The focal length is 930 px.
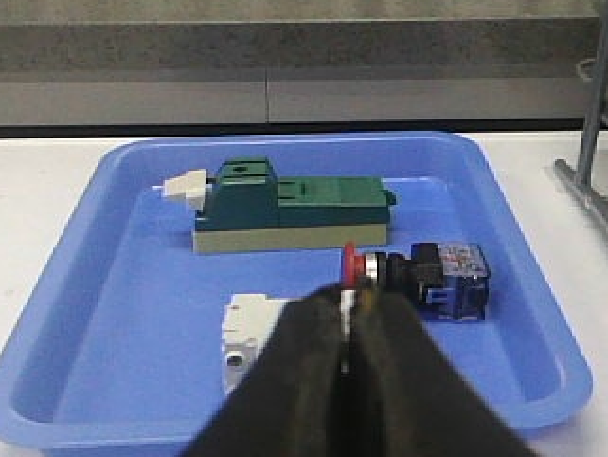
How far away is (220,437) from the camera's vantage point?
0.087m

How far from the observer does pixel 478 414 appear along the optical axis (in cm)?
8.8

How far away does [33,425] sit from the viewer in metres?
0.394

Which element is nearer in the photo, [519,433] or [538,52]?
[519,433]

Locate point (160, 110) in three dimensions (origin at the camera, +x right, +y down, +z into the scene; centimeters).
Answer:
(-11.7, -9.6, 75.7)

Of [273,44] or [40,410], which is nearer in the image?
[40,410]

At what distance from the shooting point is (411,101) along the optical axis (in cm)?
74.7

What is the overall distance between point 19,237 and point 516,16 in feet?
1.320

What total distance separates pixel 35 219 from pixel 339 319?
21.42 inches

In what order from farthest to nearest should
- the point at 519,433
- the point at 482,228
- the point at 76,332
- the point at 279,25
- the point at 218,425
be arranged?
the point at 279,25
the point at 482,228
the point at 76,332
the point at 519,433
the point at 218,425

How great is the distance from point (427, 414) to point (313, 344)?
2.3cm

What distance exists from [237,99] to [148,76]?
7.3 centimetres

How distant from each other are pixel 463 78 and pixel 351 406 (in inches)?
25.61

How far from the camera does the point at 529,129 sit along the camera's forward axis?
755mm

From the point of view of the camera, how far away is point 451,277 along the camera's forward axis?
0.486 metres

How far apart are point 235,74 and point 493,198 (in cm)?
26.4

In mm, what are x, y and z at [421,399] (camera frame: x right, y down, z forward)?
(11, 16, 91)

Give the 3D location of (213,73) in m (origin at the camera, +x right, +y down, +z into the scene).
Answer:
(-0.073, -0.124, 0.737)

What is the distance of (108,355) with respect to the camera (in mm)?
479

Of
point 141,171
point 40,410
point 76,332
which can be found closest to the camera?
point 40,410

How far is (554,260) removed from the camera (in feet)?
1.834

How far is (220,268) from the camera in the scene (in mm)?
557

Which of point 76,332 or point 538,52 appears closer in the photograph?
point 76,332
